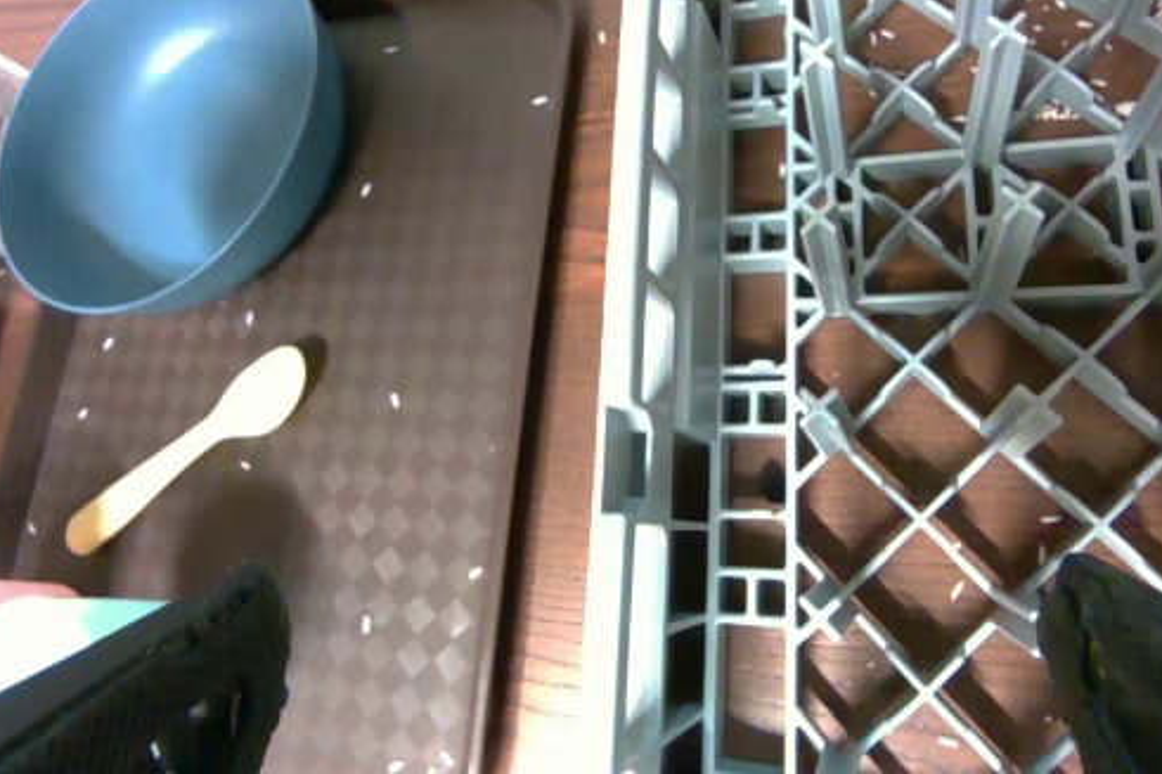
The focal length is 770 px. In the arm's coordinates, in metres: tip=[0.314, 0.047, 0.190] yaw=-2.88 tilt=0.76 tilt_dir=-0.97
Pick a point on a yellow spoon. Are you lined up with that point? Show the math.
Yellow spoon: at (261, 398)
Spot straight below the gripper: (814, 587)
Error right in the picture ≈ -0.254 m
Error up in the picture ≈ 0.080 m
Picture right, in the arm's axes = (cos(yaw), sin(yaw)) = (cos(-2.88), sin(-2.88)) = (-0.966, -0.259)
Picture up, in the arm's axes = (-sin(yaw), cos(yaw)) = (0.259, -0.966)
Move = error right × picture right + error up × picture up = -0.254 × (-0.966, -0.259) + 0.080 × (0.259, -0.966) = (0.266, -0.011) m
Goal = tip + move = (0.314, 0.047) + (0.266, -0.011) = (0.580, 0.036) m
Distance to move = √(0.266² + (-0.011)²) = 0.266 m
Lined up (within 0.02 m)? 0.266 ≥ 0.02, so no
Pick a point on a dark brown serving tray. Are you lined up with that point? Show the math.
Dark brown serving tray: at (360, 500)
Spot straight below the gripper: (814, 587)
Error right in the picture ≈ -0.197 m
Error up in the picture ≈ 0.033 m
Picture right, in the arm's axes = (cos(yaw), sin(yaw)) = (cos(-2.88), sin(-2.88)) = (-0.966, -0.259)
Picture up, in the arm's axes = (-sin(yaw), cos(yaw)) = (0.259, -0.966)
Move = error right × picture right + error up × picture up = -0.197 × (-0.966, -0.259) + 0.033 × (0.259, -0.966) = (0.199, 0.019) m
Goal = tip + move = (0.314, 0.047) + (0.199, 0.019) = (0.513, 0.066) m
Distance to move = √(0.199² + 0.019²) = 0.200 m
Lined up (within 0.02 m)? 0.200 ≥ 0.02, so no
